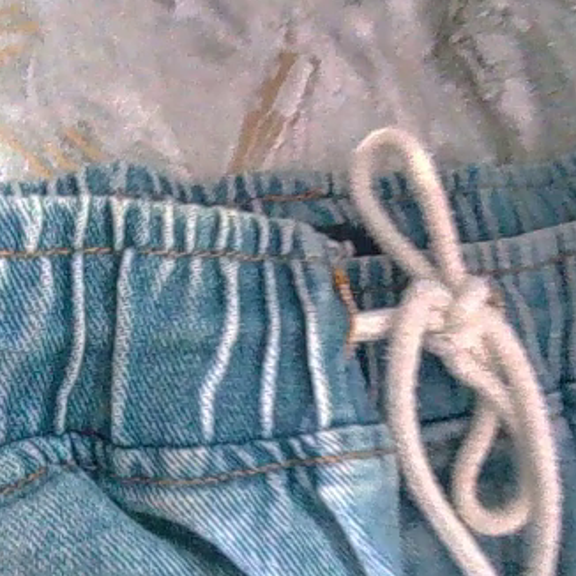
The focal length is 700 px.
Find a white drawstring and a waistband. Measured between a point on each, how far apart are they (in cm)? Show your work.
White drawstring: at (447, 317), depth ≈ 16.8 cm
Waistband: at (117, 304), depth ≈ 13.4 cm
Offset in the image plane ≈ 7.2 cm
Depth offset = 16.8 − 13.4 = 3.4 cm
Straight-line distance = √(offset in the image plane² + depth offset²) = √(7.2² + 3.4²) = 8.0 cm
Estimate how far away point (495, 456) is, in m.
0.18
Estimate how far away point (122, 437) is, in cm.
13.5
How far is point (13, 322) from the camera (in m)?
0.13
